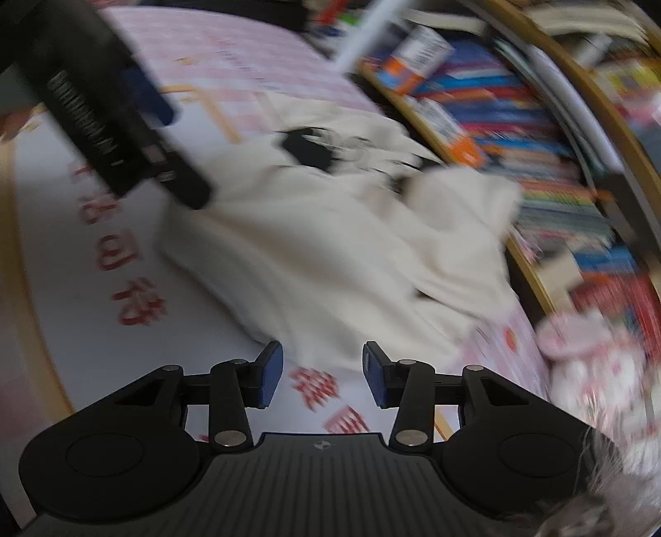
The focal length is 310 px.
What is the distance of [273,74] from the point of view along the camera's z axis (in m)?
0.35

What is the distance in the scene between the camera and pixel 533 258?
1.437 ft

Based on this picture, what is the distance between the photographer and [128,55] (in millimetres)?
118

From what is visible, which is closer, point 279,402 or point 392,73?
point 279,402

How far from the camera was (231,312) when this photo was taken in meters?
0.16

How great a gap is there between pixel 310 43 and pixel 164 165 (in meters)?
0.69

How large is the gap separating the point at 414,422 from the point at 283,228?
111 mm

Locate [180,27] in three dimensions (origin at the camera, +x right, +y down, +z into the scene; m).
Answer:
(-0.212, -0.375, 0.315)

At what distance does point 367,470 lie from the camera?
47 mm

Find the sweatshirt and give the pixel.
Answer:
(331, 248)

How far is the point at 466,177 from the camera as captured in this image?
27.5cm

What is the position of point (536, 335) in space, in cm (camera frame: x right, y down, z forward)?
(34.4, 9.6, 39.9)

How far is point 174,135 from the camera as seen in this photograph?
0.21 metres

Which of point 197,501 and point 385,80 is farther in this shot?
point 385,80

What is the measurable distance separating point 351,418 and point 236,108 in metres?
0.29

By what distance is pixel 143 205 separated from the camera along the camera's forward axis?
0.546ft

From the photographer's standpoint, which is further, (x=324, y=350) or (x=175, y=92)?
(x=175, y=92)
